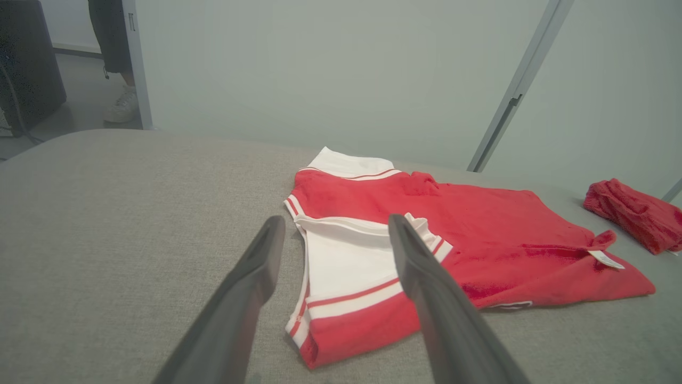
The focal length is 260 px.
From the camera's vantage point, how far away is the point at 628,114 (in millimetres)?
814

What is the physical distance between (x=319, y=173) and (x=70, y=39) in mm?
3057

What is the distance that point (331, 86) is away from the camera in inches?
27.06

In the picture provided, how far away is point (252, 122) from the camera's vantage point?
72.2 centimetres

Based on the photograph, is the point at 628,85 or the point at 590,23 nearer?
the point at 590,23

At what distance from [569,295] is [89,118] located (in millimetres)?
1899

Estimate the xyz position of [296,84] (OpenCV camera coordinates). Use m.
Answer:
(-0.116, -0.311, 0.676)

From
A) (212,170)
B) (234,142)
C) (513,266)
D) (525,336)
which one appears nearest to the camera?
(525,336)

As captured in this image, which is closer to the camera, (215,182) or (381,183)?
(215,182)

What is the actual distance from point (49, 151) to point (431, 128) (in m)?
0.814

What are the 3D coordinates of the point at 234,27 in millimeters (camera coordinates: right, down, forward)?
(-246, -409, 591)

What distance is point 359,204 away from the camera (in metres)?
0.307

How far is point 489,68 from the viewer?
699 millimetres

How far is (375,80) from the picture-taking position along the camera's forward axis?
0.690 metres

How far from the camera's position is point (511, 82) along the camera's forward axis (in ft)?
2.378

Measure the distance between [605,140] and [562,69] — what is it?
356 mm

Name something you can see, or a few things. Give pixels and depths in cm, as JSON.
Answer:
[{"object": "garment", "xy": [480, 239], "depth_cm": 30.3}]

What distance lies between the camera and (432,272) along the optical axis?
74 millimetres
